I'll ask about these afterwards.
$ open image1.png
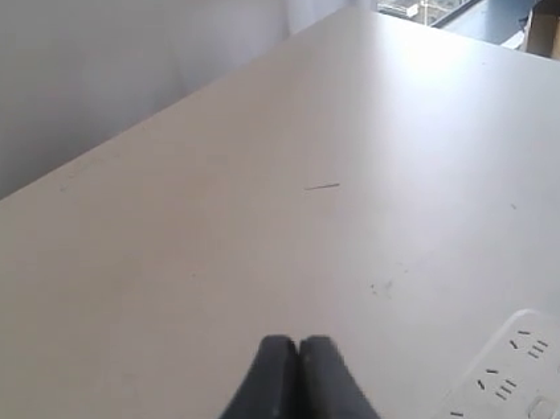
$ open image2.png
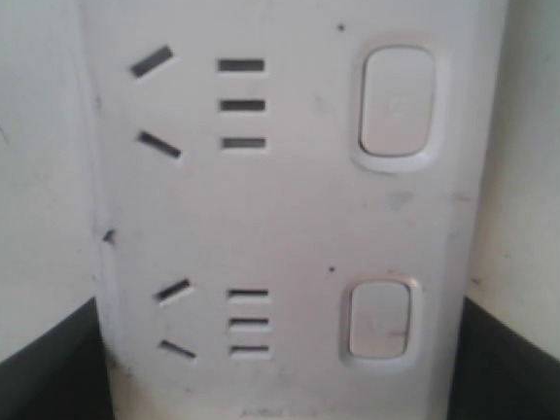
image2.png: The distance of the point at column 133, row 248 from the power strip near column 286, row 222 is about 25 millimeters.
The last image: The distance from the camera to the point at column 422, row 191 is 71 millimeters.
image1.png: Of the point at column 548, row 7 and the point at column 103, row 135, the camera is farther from the point at column 548, row 7.
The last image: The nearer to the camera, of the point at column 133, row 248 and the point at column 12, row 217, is the point at column 133, row 248.
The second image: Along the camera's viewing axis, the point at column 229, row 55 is 63 millimeters out.
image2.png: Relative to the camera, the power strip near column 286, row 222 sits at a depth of 72 millimeters.
